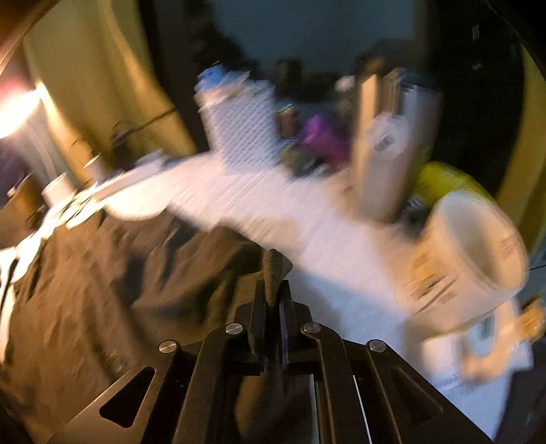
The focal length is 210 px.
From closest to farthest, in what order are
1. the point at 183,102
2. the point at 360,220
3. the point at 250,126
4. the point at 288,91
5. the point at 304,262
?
the point at 304,262 < the point at 360,220 < the point at 250,126 < the point at 183,102 < the point at 288,91

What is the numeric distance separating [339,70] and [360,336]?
576 millimetres

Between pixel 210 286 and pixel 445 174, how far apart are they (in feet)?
0.996

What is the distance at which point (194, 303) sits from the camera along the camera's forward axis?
0.486 feet

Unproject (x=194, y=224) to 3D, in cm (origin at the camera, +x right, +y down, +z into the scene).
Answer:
(-8.8, -1.0, 22.8)

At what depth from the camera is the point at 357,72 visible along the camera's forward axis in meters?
0.129

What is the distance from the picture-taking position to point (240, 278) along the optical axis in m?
0.164

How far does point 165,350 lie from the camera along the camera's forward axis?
6.0 centimetres

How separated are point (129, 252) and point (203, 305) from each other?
0.417 feet

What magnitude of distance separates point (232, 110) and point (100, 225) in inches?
11.04

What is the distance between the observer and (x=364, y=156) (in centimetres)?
15.8

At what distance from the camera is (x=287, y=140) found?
37.9 centimetres

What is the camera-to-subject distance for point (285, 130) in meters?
0.370

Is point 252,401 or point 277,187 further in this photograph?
point 277,187

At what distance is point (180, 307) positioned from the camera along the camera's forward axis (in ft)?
0.480

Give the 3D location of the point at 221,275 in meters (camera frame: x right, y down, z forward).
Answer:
(-0.040, 0.032, 0.160)
